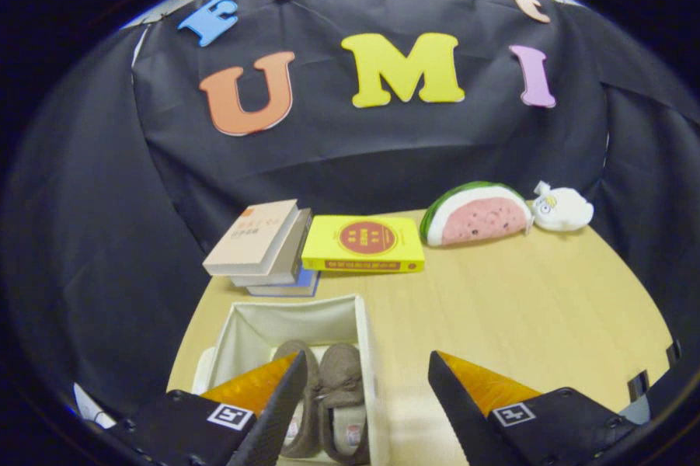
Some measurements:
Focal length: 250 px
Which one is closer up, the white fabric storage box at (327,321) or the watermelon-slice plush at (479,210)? the white fabric storage box
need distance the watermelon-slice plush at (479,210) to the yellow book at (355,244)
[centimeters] around 30.7 cm
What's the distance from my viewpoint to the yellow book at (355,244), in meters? around 0.565 m
